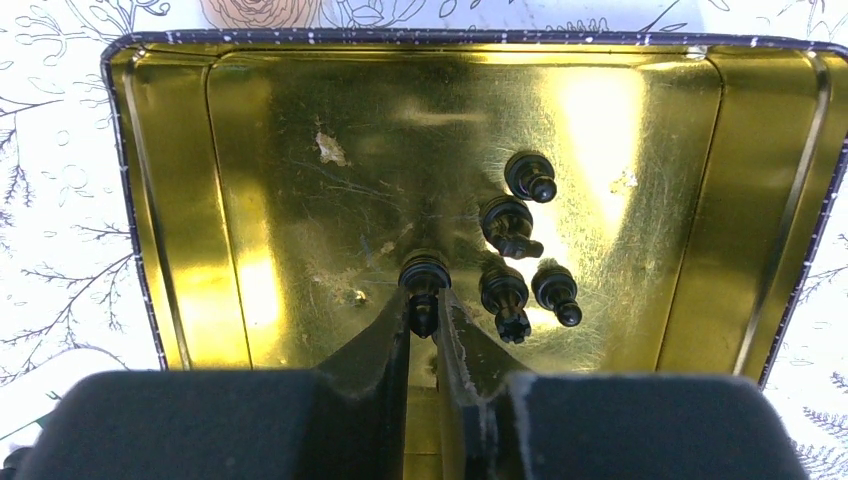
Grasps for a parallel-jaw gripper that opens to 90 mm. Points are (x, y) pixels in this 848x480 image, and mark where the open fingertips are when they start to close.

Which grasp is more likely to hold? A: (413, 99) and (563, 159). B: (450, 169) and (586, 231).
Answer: B

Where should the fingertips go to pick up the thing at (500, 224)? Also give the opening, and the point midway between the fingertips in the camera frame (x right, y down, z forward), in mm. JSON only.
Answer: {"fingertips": [[444, 205], [590, 204]], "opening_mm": 50, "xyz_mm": [30, -14, 147]}

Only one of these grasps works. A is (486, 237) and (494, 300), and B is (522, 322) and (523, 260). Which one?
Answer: B

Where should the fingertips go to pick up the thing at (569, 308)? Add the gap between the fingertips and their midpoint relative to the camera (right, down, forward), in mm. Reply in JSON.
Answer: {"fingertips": [[523, 262], [524, 320]], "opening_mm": 24, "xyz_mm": [35, 18, 160]}

